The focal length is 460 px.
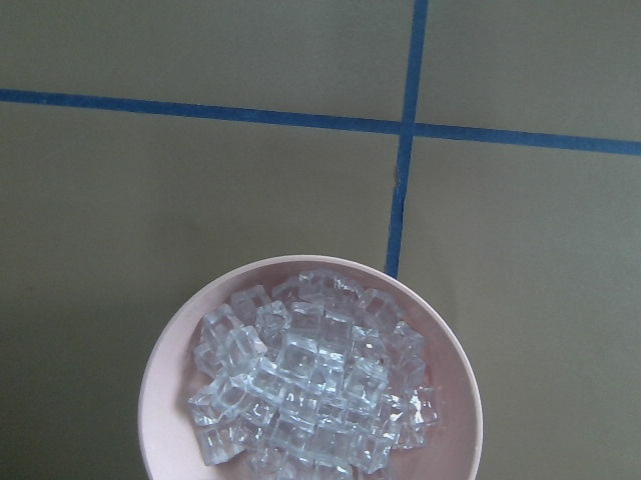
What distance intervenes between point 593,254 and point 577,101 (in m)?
0.116

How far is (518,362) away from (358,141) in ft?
0.694

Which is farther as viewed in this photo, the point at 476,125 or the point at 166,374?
the point at 476,125

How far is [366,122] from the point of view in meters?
0.357

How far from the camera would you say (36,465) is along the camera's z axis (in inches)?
15.26

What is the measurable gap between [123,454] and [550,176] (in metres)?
0.406

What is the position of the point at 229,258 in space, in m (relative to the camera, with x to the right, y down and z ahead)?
(-0.073, 0.016, 0.369)

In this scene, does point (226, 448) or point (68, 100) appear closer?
point (226, 448)

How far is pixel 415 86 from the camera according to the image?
35.3cm

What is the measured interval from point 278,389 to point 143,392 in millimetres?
84

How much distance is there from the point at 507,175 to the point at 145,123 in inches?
11.22

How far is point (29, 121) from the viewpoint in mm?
375

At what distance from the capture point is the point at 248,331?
30.9 cm

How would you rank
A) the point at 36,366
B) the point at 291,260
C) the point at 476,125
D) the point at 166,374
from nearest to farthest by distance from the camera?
the point at 291,260 < the point at 166,374 < the point at 476,125 < the point at 36,366

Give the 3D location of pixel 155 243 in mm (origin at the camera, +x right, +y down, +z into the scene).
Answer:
(-134, 4, 373)

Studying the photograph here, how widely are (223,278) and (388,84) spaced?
19.7cm

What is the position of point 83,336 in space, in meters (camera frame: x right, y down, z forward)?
(-0.195, 0.081, 0.380)

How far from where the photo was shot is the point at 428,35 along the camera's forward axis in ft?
1.150

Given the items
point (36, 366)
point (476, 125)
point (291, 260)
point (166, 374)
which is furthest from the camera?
point (36, 366)

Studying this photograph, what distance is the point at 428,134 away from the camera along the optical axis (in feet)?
1.162

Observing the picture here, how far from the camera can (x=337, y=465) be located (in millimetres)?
314

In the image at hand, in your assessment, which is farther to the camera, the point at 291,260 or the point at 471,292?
the point at 471,292

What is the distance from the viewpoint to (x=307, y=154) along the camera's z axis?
0.361m
